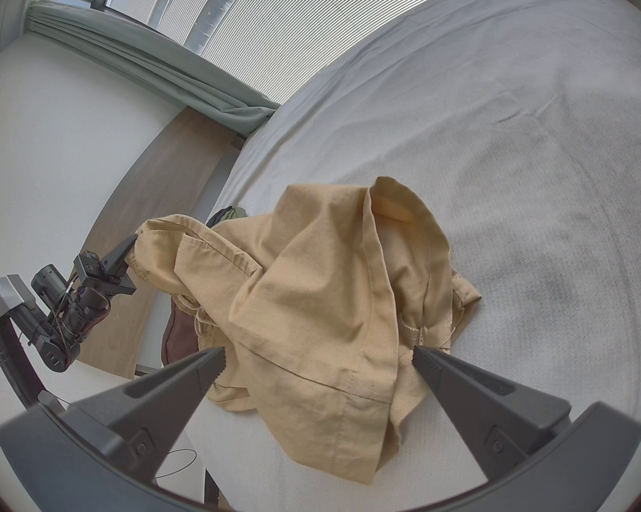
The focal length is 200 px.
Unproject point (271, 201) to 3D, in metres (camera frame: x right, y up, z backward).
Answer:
(-0.098, 0.109, -0.389)

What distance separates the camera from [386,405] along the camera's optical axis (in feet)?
0.258

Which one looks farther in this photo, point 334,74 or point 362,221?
point 334,74

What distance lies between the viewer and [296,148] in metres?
0.415

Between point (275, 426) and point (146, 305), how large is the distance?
915 millimetres

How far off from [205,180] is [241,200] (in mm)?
651

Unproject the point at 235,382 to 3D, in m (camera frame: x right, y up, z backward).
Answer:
(-0.103, -0.155, -0.213)

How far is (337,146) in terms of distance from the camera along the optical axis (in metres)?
0.289

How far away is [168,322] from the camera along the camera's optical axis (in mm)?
486

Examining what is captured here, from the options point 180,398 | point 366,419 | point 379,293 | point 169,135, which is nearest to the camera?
point 180,398

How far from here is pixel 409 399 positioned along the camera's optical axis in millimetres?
80

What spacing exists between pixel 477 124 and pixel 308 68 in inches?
45.54

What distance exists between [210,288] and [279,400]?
16.4cm

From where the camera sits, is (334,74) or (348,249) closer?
(348,249)

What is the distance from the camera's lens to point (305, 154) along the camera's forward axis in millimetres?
367

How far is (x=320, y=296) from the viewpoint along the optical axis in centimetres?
11.3

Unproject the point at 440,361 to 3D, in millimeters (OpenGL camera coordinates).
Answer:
(50, -44, -71)

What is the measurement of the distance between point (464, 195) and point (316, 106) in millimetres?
494

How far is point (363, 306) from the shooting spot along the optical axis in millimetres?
113

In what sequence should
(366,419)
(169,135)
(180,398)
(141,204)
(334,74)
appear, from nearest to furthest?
1. (180,398)
2. (366,419)
3. (334,74)
4. (141,204)
5. (169,135)

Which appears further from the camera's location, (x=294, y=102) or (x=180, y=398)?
(x=294, y=102)

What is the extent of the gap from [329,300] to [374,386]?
1.98 inches

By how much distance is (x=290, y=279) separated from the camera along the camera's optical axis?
0.124m
